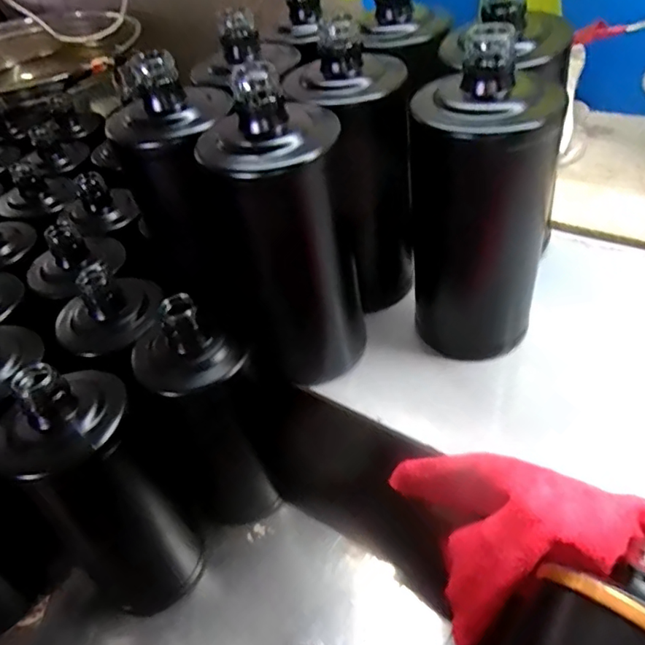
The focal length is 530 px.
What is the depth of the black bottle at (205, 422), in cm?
37.5
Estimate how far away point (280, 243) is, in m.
0.292
